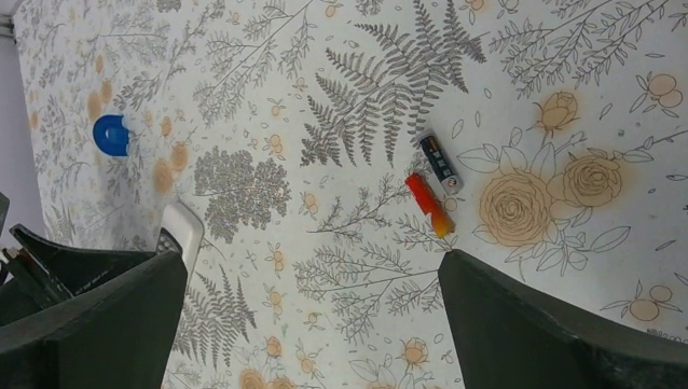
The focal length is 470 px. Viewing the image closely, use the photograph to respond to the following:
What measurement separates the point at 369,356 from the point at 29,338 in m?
0.286

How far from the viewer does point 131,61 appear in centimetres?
51.6

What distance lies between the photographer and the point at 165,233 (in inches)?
18.17

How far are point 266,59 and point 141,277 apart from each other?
11.71 inches

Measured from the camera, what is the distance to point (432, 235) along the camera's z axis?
0.981ft

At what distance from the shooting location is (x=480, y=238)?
0.280m

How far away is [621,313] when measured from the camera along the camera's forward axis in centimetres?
23.8

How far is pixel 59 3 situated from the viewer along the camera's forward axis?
2.051 ft

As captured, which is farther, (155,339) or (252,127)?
(252,127)

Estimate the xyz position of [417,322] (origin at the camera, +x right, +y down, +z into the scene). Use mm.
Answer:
(48, 85, 309)

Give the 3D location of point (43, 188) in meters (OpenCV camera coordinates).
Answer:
(-0.480, -0.010, 0.711)

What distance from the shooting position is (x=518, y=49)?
0.261 meters

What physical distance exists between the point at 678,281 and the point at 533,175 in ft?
0.268

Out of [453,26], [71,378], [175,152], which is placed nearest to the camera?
[71,378]

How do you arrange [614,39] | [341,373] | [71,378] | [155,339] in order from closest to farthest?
[71,378]
[155,339]
[614,39]
[341,373]

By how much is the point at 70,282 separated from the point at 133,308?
1.120 feet

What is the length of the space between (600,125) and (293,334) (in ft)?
0.873

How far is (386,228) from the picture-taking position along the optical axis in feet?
1.049

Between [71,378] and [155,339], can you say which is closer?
[71,378]

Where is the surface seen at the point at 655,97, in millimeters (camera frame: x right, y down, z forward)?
(144, -45, 225)

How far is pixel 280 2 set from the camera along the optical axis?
1.203 ft

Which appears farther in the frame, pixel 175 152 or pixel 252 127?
pixel 175 152

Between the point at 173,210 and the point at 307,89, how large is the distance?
199 millimetres
